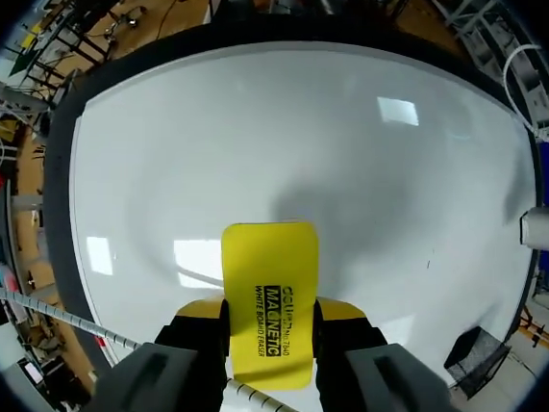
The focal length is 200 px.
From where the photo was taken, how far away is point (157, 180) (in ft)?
0.562

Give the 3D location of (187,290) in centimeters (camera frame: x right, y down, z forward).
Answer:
(-8.4, 8.1, 17.2)

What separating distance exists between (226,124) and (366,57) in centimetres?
16.8

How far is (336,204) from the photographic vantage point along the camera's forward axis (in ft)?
0.540

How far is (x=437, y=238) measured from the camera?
160 mm

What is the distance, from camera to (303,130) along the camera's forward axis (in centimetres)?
16.5

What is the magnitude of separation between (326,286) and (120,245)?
22.0cm

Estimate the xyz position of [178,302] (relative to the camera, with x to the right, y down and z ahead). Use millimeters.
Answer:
(-98, 98, 173)

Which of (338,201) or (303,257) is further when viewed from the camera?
(338,201)

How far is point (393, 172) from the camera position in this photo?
0.161 meters

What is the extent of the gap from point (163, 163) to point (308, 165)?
134 mm

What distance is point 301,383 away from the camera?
82mm

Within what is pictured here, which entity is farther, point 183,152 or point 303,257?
point 183,152

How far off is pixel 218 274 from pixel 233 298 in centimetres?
8.7

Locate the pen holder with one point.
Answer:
(478,356)

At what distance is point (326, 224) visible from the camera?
16.5 centimetres

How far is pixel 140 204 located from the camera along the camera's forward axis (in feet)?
0.566

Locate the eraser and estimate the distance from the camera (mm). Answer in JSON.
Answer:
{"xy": [270, 266], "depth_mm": 92}
